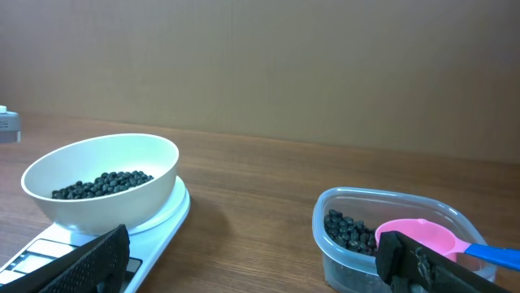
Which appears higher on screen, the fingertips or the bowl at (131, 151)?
The bowl at (131, 151)

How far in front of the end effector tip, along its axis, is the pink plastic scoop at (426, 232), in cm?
14.6 cm

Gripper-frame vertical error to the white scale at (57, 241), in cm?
15.8 cm down

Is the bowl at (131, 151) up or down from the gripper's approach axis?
Down

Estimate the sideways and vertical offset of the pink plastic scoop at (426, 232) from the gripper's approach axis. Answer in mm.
181 mm to the right; 129 mm down

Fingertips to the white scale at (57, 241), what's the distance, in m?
0.325 m

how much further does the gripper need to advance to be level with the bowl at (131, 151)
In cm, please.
28.3 cm

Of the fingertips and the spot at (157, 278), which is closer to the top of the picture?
The fingertips

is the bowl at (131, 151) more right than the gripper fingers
No

